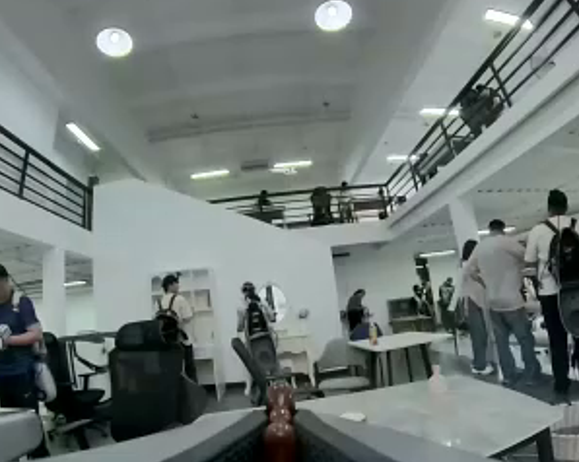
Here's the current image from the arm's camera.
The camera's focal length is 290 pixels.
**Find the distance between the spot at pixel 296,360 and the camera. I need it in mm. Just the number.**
3644

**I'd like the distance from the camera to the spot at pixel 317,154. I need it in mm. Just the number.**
8047

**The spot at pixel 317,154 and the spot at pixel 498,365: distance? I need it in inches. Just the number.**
261.6

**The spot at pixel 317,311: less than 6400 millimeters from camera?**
Yes

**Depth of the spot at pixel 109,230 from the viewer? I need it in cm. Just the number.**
415.0

